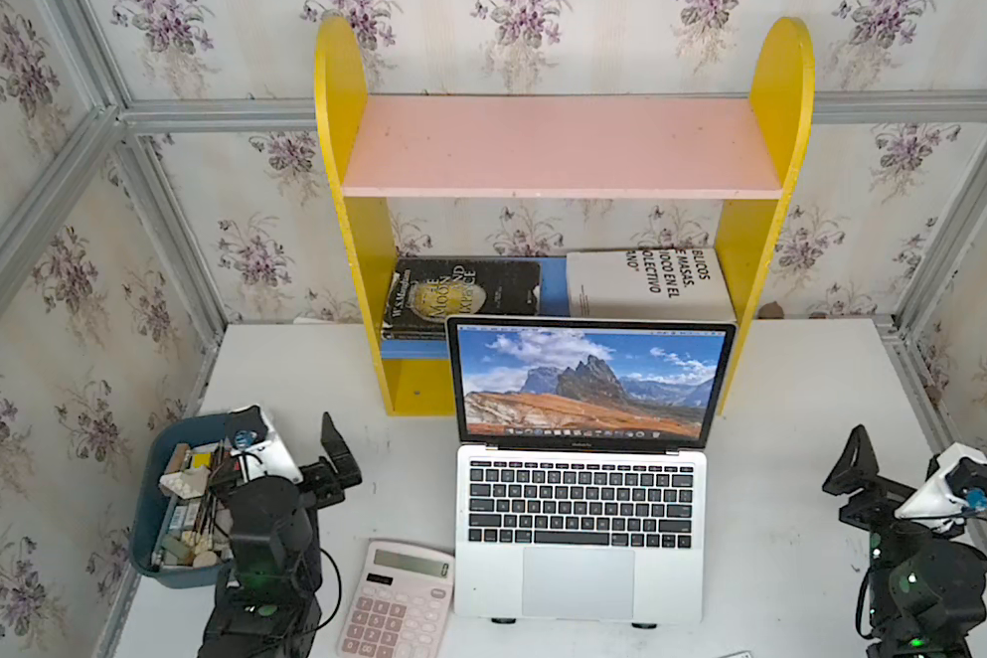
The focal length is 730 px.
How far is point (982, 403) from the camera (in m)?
1.10
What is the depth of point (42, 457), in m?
0.83
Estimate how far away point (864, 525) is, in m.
0.76
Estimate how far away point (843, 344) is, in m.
1.27
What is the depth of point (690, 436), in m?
0.87
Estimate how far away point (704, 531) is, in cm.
88.6
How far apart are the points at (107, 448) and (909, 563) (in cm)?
96.2
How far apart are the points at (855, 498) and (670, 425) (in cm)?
21.5
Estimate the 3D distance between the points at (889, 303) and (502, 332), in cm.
82.6
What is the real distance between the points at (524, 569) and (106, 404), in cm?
59.9
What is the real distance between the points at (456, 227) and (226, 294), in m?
0.42
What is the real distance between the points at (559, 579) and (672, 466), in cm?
19.6
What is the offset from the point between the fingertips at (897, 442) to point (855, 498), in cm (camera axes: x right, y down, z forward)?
-6.5, 5.4, -4.5
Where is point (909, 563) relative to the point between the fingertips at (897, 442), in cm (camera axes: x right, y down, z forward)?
-6.5, 9.4, -15.4
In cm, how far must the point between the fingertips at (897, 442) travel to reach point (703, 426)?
20.7
